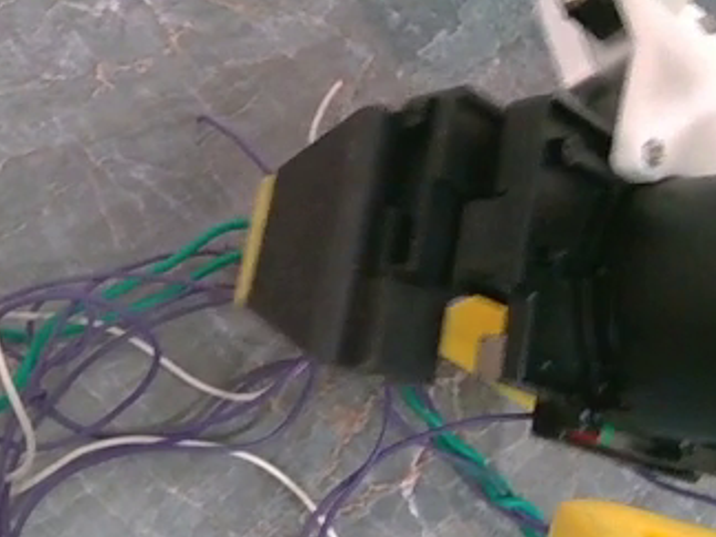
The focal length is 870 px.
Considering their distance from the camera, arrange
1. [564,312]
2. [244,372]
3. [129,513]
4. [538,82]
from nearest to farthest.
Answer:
1. [564,312]
2. [129,513]
3. [244,372]
4. [538,82]

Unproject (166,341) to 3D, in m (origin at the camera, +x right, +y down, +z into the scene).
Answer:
(-0.058, 0.022, 0.258)

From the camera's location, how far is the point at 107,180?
26.8 cm

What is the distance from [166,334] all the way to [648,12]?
6.13 inches

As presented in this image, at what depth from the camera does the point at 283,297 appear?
202 millimetres

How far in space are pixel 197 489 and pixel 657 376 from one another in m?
0.131

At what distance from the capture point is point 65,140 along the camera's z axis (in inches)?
10.48

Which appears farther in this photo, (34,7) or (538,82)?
(538,82)

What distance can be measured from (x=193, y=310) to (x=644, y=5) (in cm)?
14.9

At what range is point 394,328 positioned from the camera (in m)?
0.185

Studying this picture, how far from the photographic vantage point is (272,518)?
0.254 m

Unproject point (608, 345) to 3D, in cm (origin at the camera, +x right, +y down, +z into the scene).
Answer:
(5.0, 1.5, 18.5)

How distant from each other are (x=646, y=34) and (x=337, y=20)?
0.512 feet

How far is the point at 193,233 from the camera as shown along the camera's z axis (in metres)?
0.274

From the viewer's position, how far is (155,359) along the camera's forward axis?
255mm

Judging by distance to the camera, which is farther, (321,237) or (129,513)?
(129,513)

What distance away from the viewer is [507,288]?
0.175 metres

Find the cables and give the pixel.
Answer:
(32, 356)
